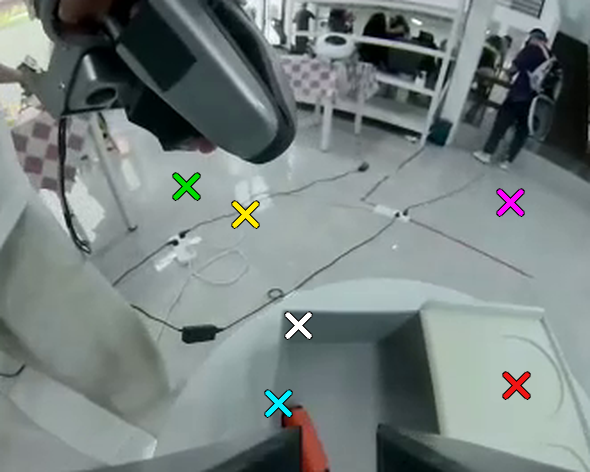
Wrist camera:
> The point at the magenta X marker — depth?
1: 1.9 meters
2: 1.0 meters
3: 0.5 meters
1
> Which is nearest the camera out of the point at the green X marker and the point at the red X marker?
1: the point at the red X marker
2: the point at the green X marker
1
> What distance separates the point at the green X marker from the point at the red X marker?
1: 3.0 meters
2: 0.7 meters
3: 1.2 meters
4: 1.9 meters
4
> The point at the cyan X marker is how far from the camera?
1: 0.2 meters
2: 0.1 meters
1
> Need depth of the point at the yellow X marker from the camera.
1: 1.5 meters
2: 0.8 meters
1
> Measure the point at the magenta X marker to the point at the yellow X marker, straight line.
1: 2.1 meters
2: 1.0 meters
1
